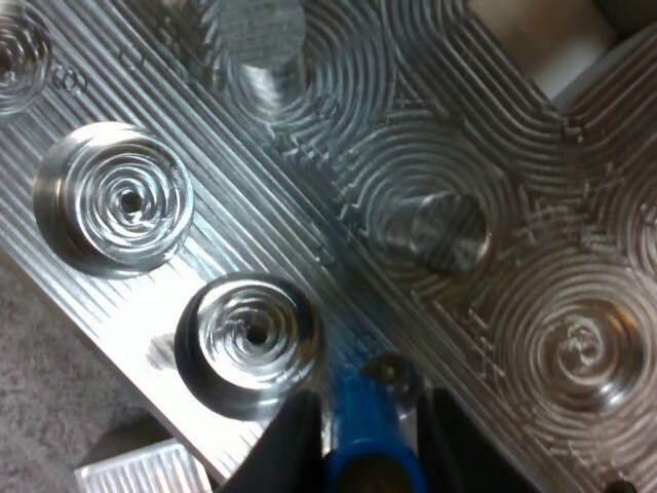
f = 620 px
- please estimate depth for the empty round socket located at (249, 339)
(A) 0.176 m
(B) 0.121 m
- A
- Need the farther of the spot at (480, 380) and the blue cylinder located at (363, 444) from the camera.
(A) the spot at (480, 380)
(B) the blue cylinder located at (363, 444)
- A
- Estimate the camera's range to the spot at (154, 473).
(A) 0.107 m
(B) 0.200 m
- B
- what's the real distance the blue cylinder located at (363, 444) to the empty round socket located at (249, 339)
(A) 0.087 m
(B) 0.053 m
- A
